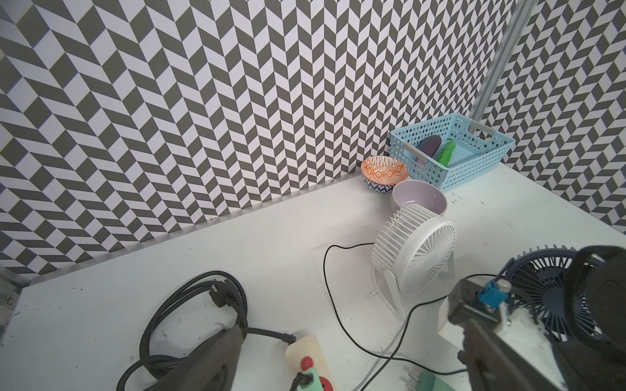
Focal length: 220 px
(1) If I tell a helper to swap the dark blue fan @ 548,287 with the white desk fan @ 416,258, in which direction would they carry the dark blue fan @ 548,287 across the image, left or right?
Solution: left
(2) From the camera's view, the dark blue fan @ 548,287 is on which side of the white desk fan @ 416,258: left or right?
Solution: right
